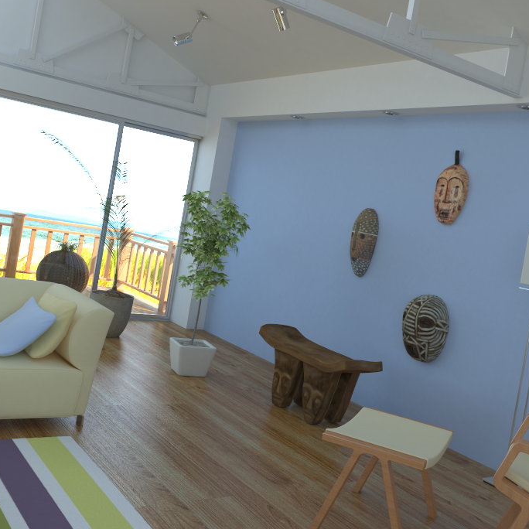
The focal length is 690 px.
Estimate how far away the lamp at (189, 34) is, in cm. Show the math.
Edges: (206, 14), (175, 46)
Real span ≈ 37.3 cm
Span in the image = sqrt((206 - 175)^2 + (46 - 14)^2) = 45 px
Depth = focal length * real span / span in the image = 690 * 37.3 / 45 = 571.9 cm
